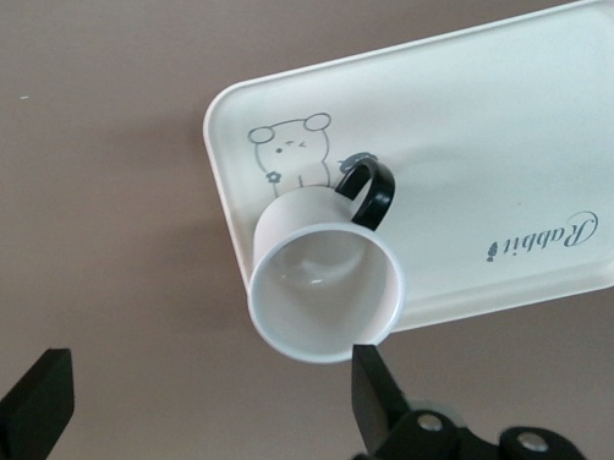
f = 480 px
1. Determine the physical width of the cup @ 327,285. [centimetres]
approx. 8.3 cm
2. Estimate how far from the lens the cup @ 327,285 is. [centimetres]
approx. 36.9 cm
